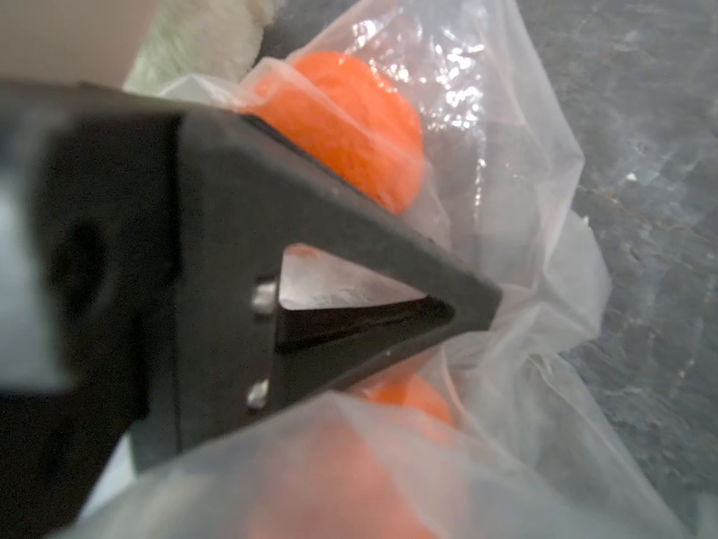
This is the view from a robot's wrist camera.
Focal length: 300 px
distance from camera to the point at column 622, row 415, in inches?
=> approx. 3.9in
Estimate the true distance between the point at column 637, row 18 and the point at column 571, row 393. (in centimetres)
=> approx. 14.9cm
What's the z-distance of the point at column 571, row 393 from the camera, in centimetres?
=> approx. 10.5cm
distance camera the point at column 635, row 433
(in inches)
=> approx. 3.8in
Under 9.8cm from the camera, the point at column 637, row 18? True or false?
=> false
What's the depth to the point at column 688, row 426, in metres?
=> approx. 0.094m
